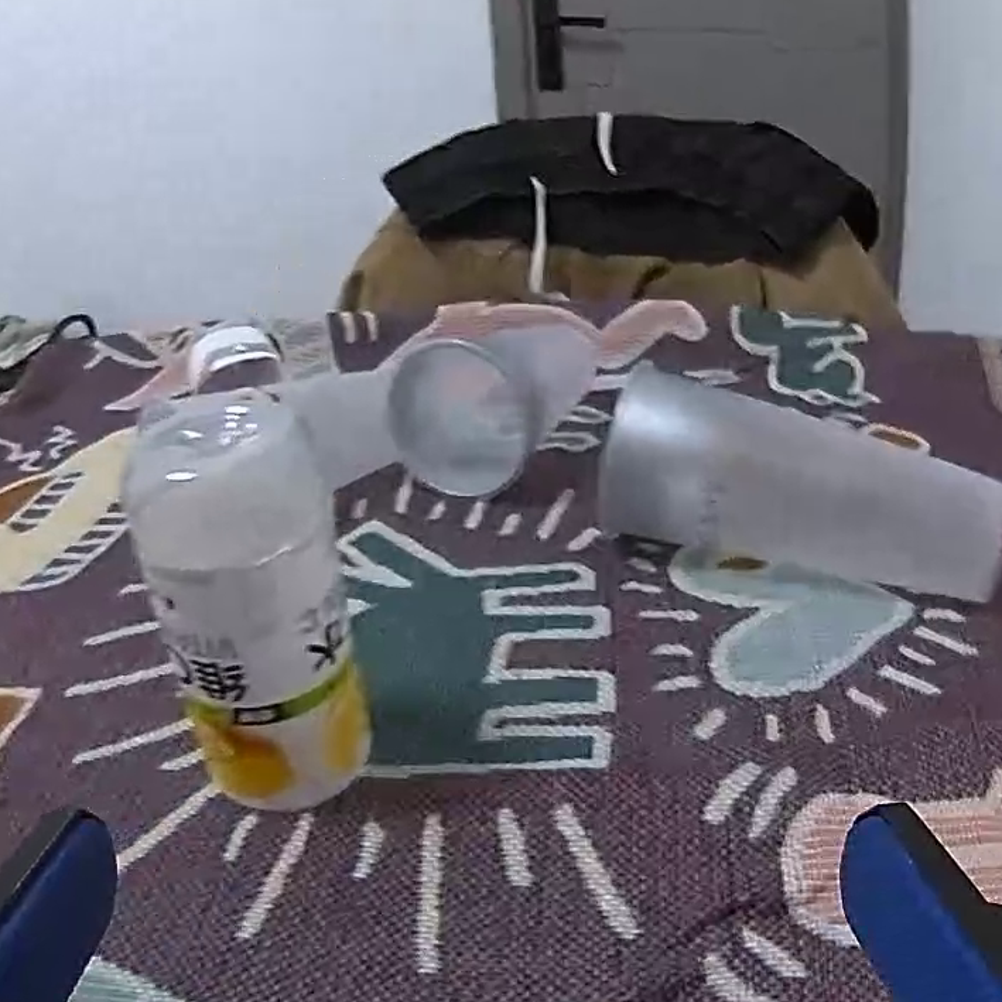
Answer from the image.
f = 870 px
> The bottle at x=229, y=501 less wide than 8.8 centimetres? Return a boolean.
True
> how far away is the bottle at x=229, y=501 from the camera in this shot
Its depth is about 23.5 centimetres.
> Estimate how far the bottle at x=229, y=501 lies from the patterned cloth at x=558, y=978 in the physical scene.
Around 16.5 centimetres, point to point.
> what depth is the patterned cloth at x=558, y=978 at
The depth is 23.0 centimetres.
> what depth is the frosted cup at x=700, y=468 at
Estimated at 36.9 centimetres.
